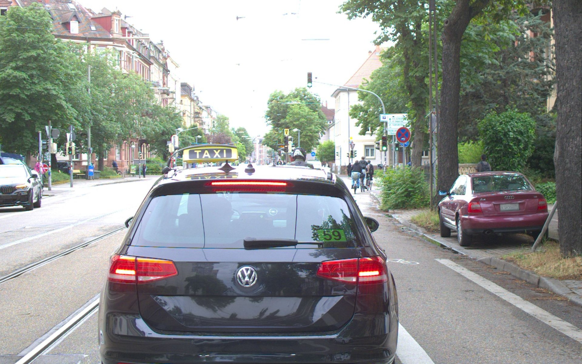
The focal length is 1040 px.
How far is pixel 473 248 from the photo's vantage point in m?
19.6

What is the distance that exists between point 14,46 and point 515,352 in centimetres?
7459

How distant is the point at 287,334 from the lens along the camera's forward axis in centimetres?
553

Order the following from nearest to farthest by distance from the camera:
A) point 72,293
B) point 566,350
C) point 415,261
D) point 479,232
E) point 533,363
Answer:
point 533,363 → point 566,350 → point 72,293 → point 415,261 → point 479,232

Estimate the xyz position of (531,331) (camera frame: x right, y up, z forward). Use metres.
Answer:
(2.32, -1.45, 9.91)

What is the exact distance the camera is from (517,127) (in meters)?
37.1

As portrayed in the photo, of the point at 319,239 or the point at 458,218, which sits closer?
the point at 319,239

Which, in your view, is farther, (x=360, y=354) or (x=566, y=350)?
(x=566, y=350)

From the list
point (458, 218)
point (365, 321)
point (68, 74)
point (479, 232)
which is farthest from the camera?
point (68, 74)

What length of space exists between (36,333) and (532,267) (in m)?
7.81

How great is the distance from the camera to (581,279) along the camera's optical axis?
13.2 metres

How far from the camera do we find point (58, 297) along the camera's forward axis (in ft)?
38.4

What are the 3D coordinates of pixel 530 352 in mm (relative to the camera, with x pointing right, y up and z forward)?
(2025, -1454, 8714)

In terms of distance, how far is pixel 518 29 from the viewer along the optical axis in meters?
36.1

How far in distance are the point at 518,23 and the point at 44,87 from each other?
47303 millimetres

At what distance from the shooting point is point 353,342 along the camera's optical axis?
5.45m

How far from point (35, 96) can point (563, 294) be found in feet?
221

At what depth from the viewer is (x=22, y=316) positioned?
10.3 m

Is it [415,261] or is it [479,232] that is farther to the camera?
[479,232]

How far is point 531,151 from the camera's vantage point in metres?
37.1

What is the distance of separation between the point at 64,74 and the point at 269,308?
251ft

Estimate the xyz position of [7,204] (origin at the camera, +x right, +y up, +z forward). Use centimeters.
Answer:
(-973, -88, 3584)

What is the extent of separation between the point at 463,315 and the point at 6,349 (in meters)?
4.72
